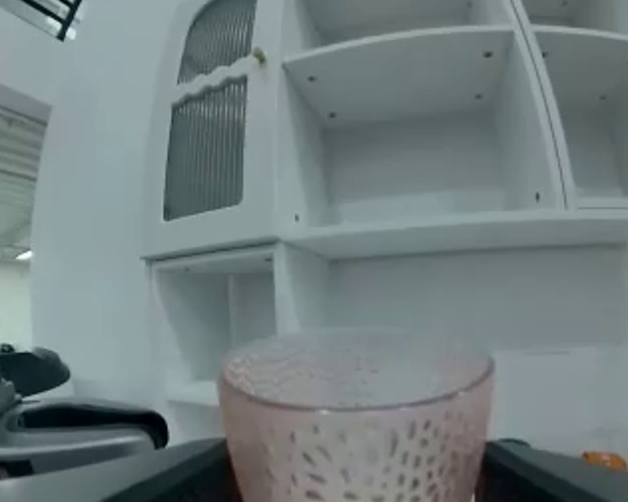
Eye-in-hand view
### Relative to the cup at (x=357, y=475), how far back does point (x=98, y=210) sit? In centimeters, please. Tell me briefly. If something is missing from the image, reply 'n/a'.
In this image, point (x=98, y=210) is behind the cup at (x=357, y=475) by roughly 89.5 cm.

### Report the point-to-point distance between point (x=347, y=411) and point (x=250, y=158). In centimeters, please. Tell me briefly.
Measured point to point, point (x=347, y=411) and point (x=250, y=158) are 48.0 cm apart.

